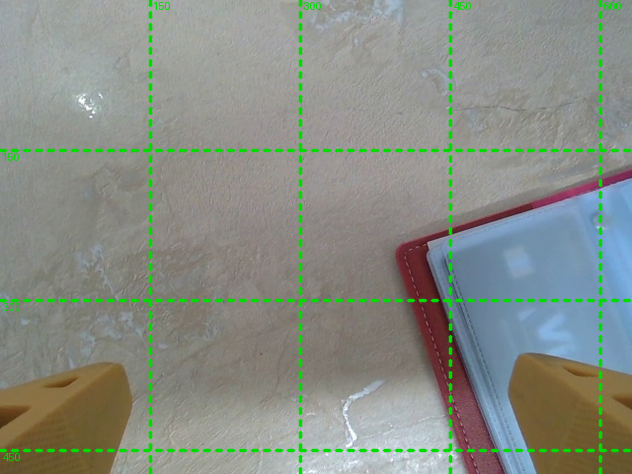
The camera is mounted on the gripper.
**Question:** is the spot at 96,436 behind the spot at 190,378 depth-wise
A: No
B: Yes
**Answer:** A

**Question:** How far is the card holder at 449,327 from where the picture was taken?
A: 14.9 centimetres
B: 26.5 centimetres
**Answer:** A

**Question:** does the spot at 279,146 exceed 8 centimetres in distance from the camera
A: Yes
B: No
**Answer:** A

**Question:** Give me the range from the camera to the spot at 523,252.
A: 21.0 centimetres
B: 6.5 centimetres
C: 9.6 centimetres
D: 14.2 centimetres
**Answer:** D

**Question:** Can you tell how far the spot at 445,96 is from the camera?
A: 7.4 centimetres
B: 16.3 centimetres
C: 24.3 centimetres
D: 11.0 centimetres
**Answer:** B

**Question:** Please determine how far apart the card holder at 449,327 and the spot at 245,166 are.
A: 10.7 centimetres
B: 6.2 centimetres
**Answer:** A

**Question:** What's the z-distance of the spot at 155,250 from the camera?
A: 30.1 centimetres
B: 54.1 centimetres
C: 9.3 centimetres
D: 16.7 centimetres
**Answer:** D

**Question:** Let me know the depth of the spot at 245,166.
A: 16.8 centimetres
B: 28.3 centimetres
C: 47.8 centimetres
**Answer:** A

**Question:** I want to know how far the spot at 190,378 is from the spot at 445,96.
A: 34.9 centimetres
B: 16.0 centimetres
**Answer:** B

